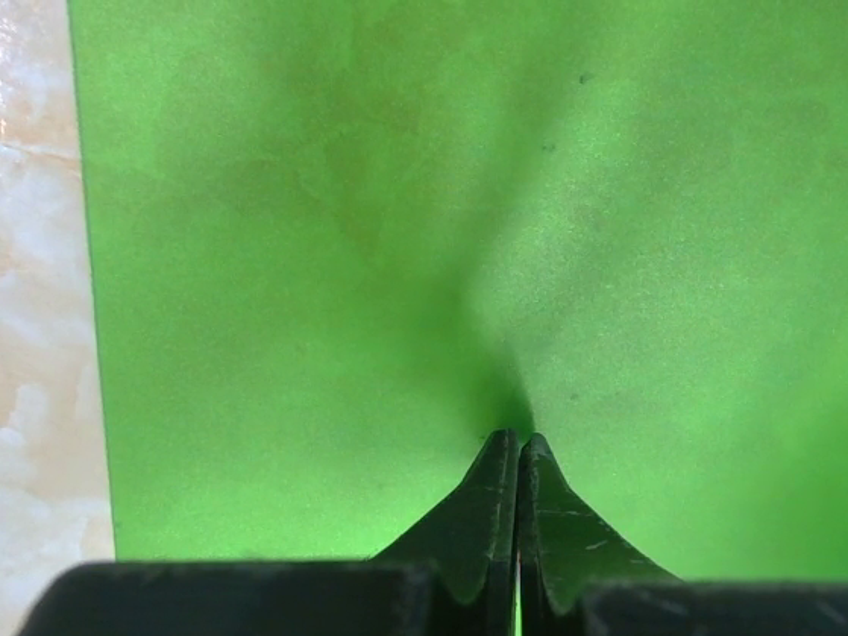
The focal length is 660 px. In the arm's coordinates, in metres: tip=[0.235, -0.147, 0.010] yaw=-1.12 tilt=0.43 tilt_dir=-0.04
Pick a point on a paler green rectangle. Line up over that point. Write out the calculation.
Paler green rectangle: at (724, 236)
Going straight down, the gripper lands at: (511, 442)
Gap right in the picture ~ 0.045 m
Gap up in the picture ~ 0.047 m
Picture right, in the arm's axes = (cos(yaw), sin(yaw)) = (cos(-1.12), sin(-1.12)) = (0.436, -0.900)
Picture up, in the arm's axes = (-sin(yaw), cos(yaw)) = (0.900, 0.436)
Move = gap right * picture right + gap up * picture up = 0.045 * (0.436, -0.900) + 0.047 * (0.900, 0.436) = (0.062, -0.020) m
Target = tip + move = (0.235, -0.147) + (0.062, -0.020) = (0.297, -0.167) m
Distance to move = sqrt(0.062**2 + (-0.020)**2) = 0.065 m
Already lined up (within 0.02 m)? 0.065 >= 0.02, so no
